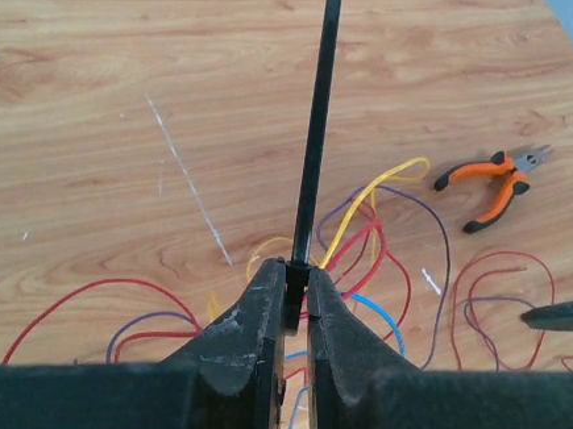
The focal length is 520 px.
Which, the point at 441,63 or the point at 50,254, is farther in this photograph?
the point at 441,63

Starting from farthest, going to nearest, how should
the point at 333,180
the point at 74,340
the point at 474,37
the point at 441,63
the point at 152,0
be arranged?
the point at 474,37 > the point at 441,63 > the point at 152,0 > the point at 333,180 > the point at 74,340

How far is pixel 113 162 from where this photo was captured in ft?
1.338

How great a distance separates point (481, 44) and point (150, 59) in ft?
1.289

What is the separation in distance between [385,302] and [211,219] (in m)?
0.157

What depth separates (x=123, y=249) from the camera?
380 millimetres

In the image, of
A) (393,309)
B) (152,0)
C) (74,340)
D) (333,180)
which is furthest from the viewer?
(152,0)

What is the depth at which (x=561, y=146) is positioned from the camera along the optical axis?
573mm

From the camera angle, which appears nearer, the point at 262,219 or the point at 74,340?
the point at 74,340

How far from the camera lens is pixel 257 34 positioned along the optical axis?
20.14 inches

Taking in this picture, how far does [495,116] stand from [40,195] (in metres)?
0.461

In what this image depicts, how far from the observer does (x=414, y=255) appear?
451 mm

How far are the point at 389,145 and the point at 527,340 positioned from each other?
0.217m

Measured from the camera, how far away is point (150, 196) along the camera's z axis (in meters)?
0.404

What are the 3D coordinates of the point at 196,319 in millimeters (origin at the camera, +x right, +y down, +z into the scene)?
(-64, 75, 372)

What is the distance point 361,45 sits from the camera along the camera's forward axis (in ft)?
1.799

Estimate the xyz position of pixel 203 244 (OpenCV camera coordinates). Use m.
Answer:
(-0.064, 0.023, 0.399)

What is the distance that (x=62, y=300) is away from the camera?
13.86 inches

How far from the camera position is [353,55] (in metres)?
0.539

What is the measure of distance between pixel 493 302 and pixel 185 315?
0.270 meters

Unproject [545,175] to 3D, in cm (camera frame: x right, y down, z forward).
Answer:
(27.8, -4.2, 54.4)

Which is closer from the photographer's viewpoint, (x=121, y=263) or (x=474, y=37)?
(x=121, y=263)

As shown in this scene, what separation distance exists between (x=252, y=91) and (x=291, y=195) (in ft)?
0.364
